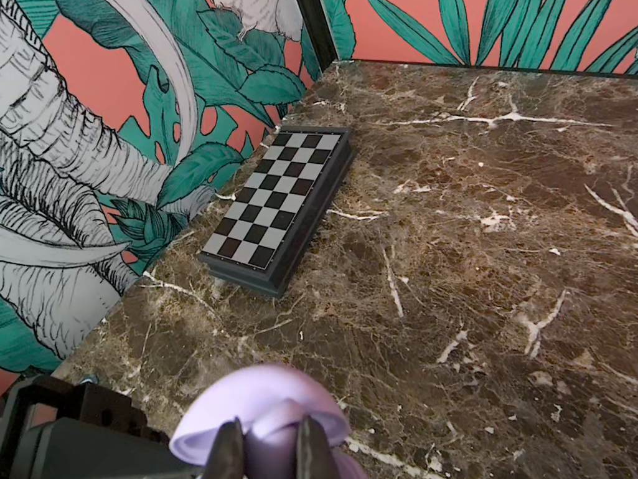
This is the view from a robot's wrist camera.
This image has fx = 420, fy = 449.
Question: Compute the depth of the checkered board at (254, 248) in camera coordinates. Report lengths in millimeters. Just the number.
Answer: 527

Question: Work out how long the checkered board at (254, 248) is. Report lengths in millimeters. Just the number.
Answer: 249

